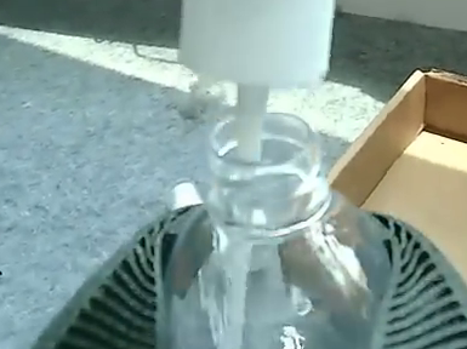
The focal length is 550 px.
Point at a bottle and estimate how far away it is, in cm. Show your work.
Position in the image: (278, 275)
Endpoints: (169, 258), (387, 258)
Apparent span = 387 - 169 = 218 px
Physical span ≈ 4.1 cm
Distance = focal length × physical span / apparent span = 550 × 4.1 / 218 = 10.3 cm
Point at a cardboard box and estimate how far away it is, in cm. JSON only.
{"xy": [461, 158], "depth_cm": 32.5}
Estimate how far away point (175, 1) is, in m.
0.541
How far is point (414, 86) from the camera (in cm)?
32.3
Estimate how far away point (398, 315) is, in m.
0.090
